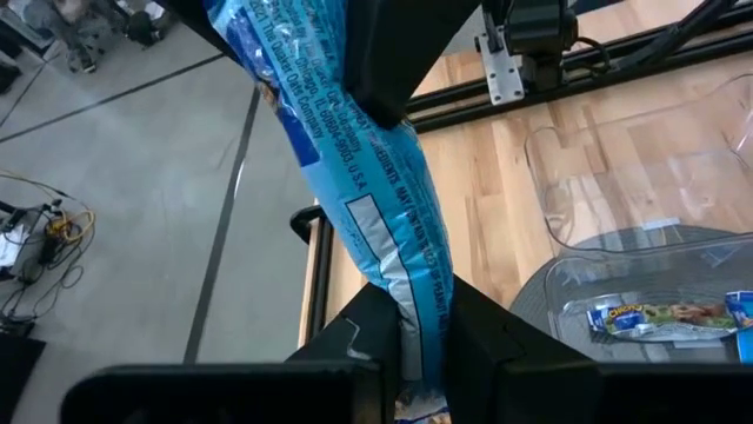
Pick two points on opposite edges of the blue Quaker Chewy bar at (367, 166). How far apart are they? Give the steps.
Real span: about 2.4 cm
Edge pixels: (315, 195), (417, 140)
Span in the image = sqrt((417 - 315)^2 + (195 - 140)^2) = 116 px
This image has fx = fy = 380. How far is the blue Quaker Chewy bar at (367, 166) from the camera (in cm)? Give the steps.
Distance from the camera = focal length * real span / span in the image = 380 * 2.4 / 116 = 7.9 cm
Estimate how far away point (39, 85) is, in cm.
412.1
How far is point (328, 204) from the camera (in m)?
0.075
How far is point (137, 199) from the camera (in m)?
2.406
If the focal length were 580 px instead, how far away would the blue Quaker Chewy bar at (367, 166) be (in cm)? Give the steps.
Distance from the camera = focal length * real span / span in the image = 580 * 2.4 / 116 = 12.0 cm
